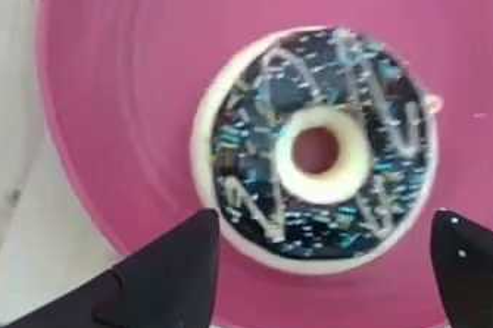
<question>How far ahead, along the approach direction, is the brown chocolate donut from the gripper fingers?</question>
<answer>2.1 inches</answer>
